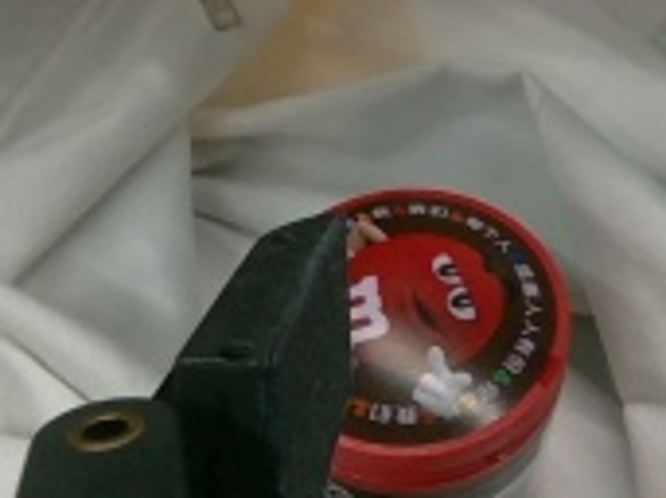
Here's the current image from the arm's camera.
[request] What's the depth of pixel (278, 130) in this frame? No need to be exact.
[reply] Pixel (278, 130) sits about 26 cm away.
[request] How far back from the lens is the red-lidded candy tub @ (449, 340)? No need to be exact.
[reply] Close to 16 cm.
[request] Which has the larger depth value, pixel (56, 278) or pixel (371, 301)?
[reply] Pixel (56, 278) is the more distant one.
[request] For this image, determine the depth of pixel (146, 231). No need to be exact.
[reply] Somewhere near 23 cm.
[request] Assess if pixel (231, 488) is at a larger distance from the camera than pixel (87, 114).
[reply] Nope
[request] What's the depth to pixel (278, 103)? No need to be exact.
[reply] The camera is 25 cm from pixel (278, 103).
